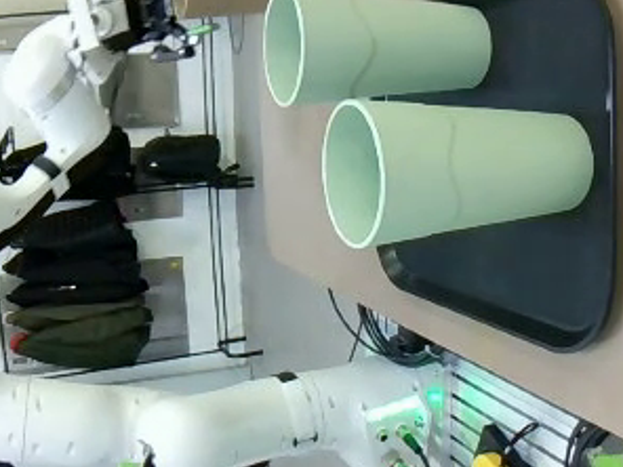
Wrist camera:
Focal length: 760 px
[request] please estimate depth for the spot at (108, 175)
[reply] About 375.5cm
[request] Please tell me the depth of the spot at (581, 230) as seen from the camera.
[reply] About 48.8cm
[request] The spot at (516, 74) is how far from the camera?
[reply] About 53.9cm
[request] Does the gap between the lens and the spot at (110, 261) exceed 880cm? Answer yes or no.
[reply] No
